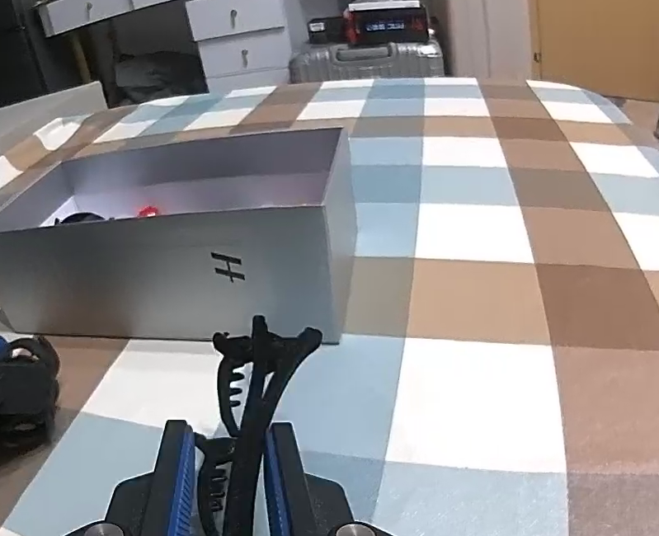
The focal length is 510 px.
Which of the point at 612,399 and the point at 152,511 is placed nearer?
the point at 152,511

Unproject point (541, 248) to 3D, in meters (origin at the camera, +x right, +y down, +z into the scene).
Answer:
(0.116, -0.012, 0.261)

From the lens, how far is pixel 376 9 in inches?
53.05

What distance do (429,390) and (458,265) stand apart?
0.287ft

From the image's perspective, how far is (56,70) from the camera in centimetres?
179.3

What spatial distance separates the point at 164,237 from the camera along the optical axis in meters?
0.194

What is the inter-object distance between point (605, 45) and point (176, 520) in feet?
8.051

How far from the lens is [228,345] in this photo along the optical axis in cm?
14.4

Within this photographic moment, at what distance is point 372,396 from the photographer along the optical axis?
0.616ft

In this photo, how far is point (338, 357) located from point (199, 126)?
15.72 inches

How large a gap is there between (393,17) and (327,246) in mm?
1390

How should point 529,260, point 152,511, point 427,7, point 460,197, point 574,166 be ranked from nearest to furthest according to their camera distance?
1. point 152,511
2. point 529,260
3. point 460,197
4. point 574,166
5. point 427,7

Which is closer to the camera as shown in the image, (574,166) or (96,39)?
(574,166)

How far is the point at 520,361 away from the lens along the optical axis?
0.194 metres

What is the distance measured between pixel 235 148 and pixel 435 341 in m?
0.148

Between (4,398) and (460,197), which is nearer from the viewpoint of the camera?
(4,398)

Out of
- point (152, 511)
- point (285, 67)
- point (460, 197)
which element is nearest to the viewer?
point (152, 511)

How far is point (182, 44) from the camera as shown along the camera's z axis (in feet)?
6.688

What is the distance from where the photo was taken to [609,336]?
0.200 m

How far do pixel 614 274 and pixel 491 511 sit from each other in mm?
154

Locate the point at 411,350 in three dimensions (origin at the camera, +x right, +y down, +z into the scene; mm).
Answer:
(34, 34, 207)

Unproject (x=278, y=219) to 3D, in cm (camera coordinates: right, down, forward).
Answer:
(-1.8, -1.8, 18.4)

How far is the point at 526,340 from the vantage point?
204 mm
